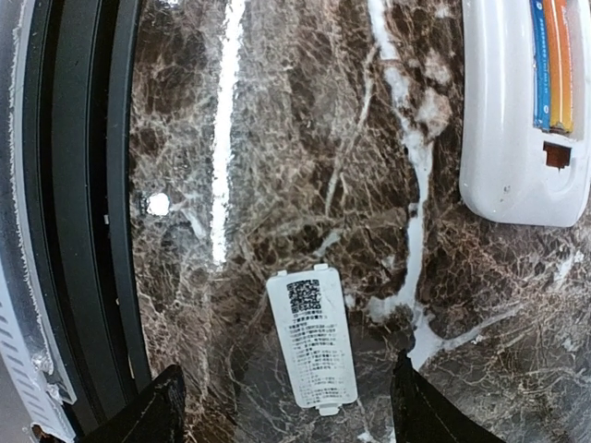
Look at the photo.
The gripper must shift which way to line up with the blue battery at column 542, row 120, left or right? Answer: right
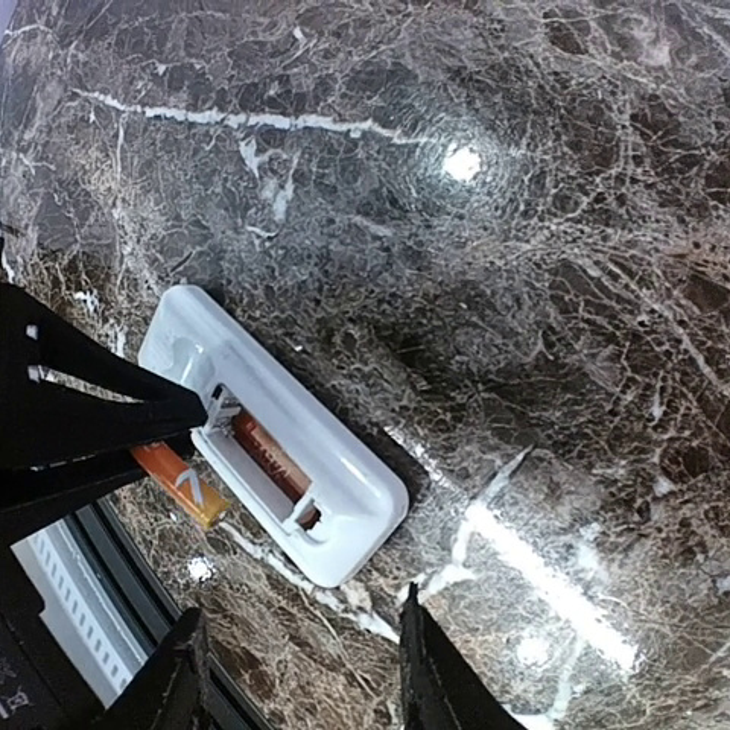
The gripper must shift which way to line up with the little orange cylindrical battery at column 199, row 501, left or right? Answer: left
